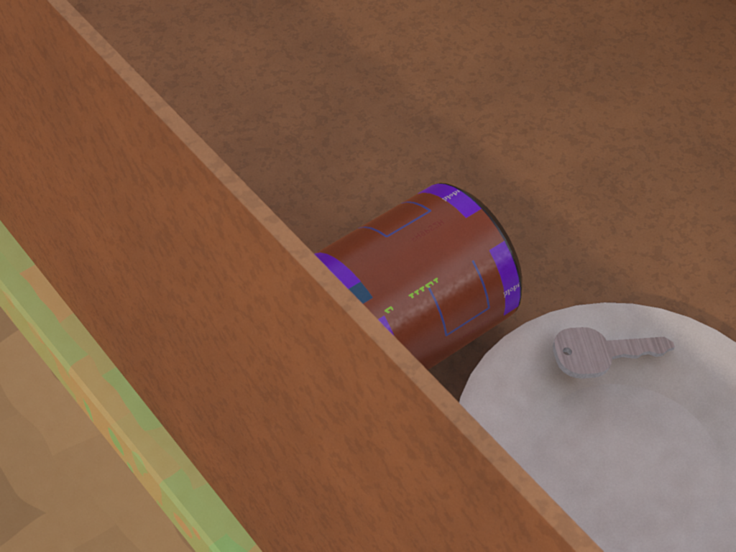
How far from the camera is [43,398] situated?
1532 millimetres

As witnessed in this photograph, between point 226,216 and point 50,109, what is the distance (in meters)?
0.12

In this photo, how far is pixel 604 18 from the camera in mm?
709

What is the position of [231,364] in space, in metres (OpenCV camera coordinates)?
(-0.044, 0.028, 0.414)

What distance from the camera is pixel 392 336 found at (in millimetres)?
305

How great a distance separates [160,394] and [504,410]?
141 millimetres

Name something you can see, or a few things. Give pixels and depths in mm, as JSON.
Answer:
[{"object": "key", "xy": [600, 351], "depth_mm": 541}]

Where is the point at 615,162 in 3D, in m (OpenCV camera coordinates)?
(0.123, -0.056, 0.640)

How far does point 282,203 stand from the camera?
0.62 meters

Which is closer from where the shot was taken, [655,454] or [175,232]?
[175,232]

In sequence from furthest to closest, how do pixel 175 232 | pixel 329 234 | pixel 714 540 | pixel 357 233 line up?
pixel 329 234, pixel 357 233, pixel 714 540, pixel 175 232

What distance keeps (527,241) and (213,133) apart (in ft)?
0.56

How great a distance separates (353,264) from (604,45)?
25.4 cm

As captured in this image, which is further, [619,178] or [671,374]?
[619,178]

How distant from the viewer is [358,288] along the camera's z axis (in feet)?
1.66

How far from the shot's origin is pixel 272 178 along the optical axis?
0.63m

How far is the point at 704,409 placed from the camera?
54.1 centimetres

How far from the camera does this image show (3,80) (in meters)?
0.48
